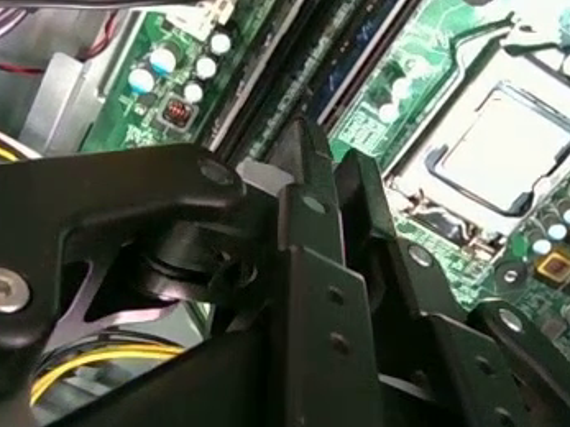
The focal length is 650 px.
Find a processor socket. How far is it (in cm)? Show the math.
Location: (513, 130)
Edge pixels: (440, 208), (559, 74)
Size in pixels = √((559 − 440)² + (208 − 74)²) = 179 px
True size ≈ 5.6 cm
Distance from the camera = focal length × true size ÷ size in pixels = 650 × 5.6 ÷ 179 = 20.3 cm
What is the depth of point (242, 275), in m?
0.12
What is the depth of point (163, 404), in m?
0.07
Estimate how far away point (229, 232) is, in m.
0.11
